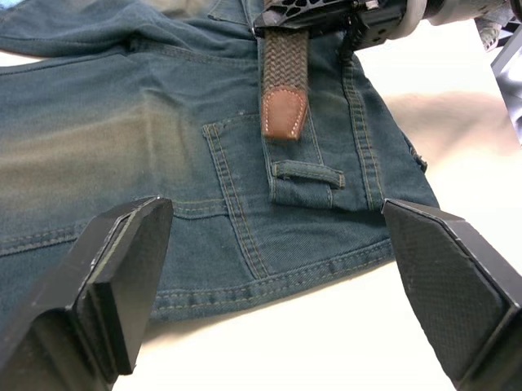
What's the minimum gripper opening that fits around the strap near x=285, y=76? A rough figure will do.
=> The real-world width of the strap near x=285, y=76 is close to 3 centimetres.
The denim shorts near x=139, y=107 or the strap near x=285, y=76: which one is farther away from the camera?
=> From the camera's viewpoint, the farther of the denim shorts near x=139, y=107 and the strap near x=285, y=76 is the denim shorts.
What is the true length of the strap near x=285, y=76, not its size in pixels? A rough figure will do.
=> In real life, the strap near x=285, y=76 is about 7 centimetres long.
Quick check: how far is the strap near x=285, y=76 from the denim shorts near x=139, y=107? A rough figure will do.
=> Straight-line distance, the strap near x=285, y=76 to the denim shorts near x=139, y=107: 12 centimetres.
